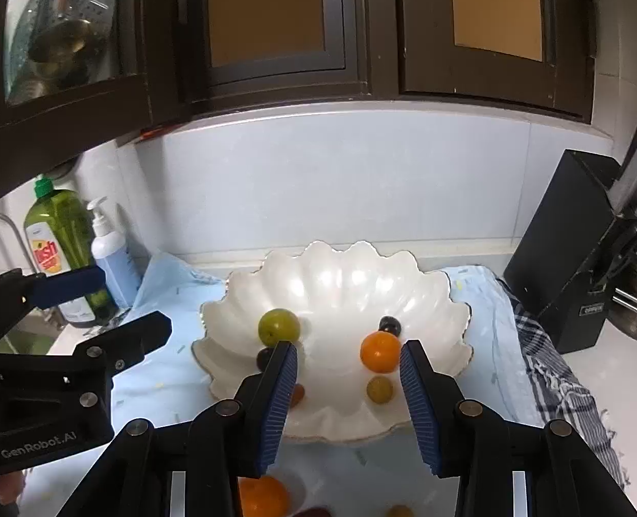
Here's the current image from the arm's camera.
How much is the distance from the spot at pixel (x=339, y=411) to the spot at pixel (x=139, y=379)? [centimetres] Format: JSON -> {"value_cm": 25.0}
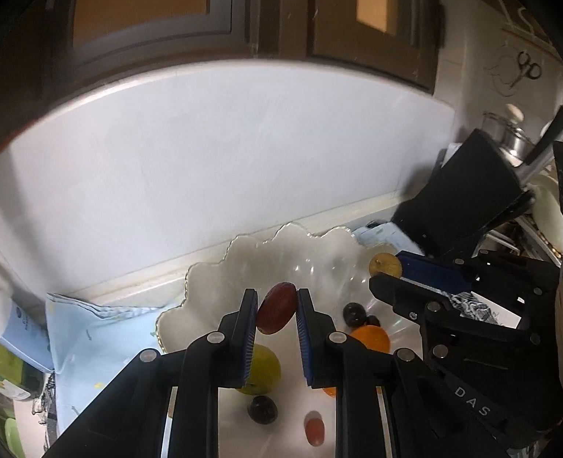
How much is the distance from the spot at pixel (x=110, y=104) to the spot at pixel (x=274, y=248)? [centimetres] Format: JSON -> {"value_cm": 22.0}
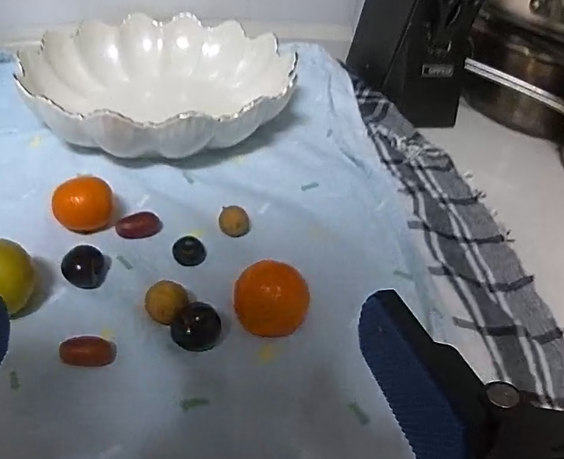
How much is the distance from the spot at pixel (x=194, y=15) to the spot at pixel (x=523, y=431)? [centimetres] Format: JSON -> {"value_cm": 60.3}
